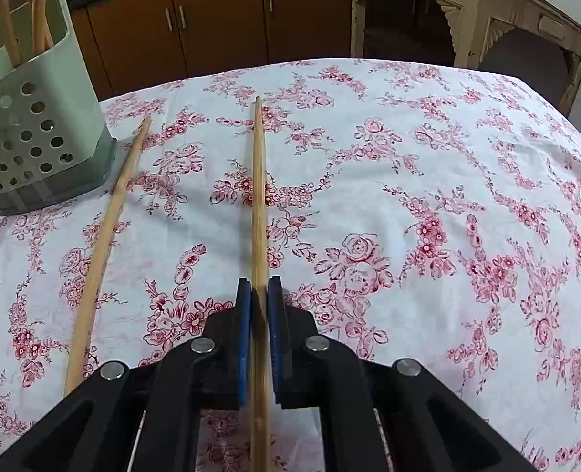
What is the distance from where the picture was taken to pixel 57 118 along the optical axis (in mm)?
127

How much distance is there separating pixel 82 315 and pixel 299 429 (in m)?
0.116

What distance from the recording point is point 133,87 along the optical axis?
1111 millimetres

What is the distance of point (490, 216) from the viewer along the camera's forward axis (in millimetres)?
163

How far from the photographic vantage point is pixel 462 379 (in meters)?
0.107

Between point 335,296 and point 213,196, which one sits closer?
point 335,296

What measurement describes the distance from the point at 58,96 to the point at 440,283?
0.786 ft

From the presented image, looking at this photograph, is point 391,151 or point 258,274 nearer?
point 258,274

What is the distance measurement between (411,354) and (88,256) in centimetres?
17.9

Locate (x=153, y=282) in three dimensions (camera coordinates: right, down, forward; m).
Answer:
(-0.068, 0.025, 0.135)

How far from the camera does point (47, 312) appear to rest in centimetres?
11.9

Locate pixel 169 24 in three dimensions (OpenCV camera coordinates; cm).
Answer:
(-49.5, -89.5, 92.8)

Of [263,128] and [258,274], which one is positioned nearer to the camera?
[258,274]

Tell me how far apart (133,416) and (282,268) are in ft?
0.318

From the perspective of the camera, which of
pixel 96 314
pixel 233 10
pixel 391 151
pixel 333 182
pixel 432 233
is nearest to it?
pixel 96 314

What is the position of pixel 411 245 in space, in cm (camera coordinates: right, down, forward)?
(6.6, 0.6, 15.0)

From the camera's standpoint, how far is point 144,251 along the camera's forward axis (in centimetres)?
14.6

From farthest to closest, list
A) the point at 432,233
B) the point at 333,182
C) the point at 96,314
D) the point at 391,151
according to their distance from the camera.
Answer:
the point at 391,151 → the point at 333,182 → the point at 432,233 → the point at 96,314

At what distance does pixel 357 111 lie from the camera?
23.1 cm

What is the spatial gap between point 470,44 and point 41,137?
0.827 m

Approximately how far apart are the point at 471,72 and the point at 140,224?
0.459 meters

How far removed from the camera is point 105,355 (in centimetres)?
11.1

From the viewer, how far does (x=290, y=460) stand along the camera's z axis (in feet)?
0.297
